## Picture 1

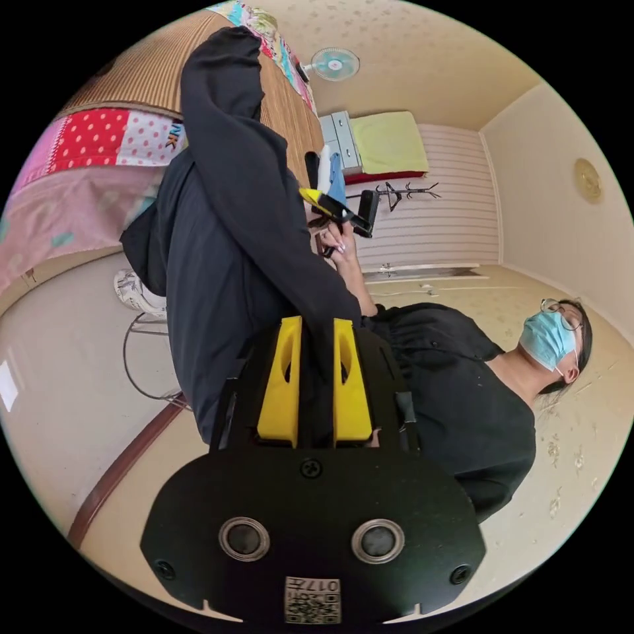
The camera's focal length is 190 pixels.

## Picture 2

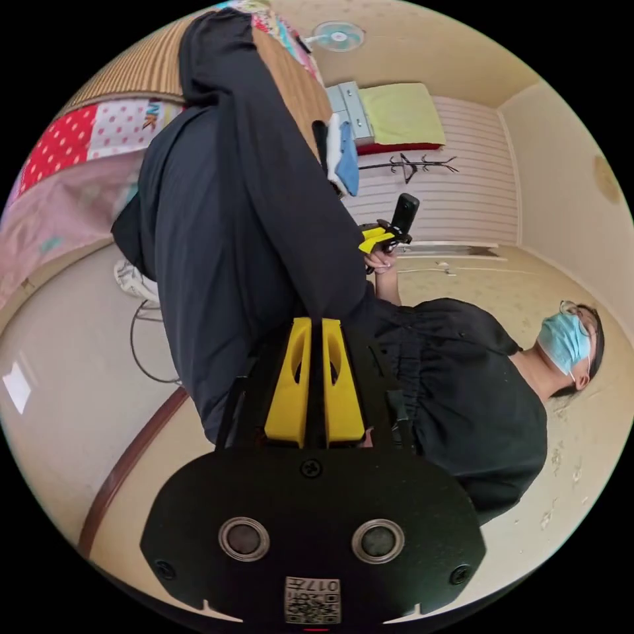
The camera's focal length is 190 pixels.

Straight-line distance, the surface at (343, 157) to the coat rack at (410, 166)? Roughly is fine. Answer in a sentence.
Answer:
Going straight from the surface at (343, 157) to the coat rack at (410, 166) covers 2.0 m.
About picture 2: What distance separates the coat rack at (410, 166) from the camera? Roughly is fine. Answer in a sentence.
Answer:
The coat rack at (410, 166) has a depth from the camera of 1.8 m.
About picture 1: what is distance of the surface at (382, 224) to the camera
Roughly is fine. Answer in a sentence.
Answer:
The distance between the lens and the surface at (382, 224) is 2.5 m.
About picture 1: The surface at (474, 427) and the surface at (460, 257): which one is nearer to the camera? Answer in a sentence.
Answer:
Between the surface at (474, 427) and the surface at (460, 257), the one closer to the camera is the surface at (474, 427).
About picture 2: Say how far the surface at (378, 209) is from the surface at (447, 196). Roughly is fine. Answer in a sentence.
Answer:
A straight line from the surface at (378, 209) to the surface at (447, 196) would be 1.1 m long.
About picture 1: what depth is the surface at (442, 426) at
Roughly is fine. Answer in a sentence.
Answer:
Looking through the camera, the surface at (442, 426) is about 0.2 m away.
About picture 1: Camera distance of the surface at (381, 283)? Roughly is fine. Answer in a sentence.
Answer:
The estimated depth of the surface at (381, 283) from the camera is 2.0 m.
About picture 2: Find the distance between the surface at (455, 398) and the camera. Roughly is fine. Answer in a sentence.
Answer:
The surface at (455, 398) appears at a camera distance of 0.2 m.
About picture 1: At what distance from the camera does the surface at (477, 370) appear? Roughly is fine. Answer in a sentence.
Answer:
Relative to the camera, the surface at (477, 370) sits at a depth of 0.3 m.
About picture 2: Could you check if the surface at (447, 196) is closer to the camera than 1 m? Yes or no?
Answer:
no
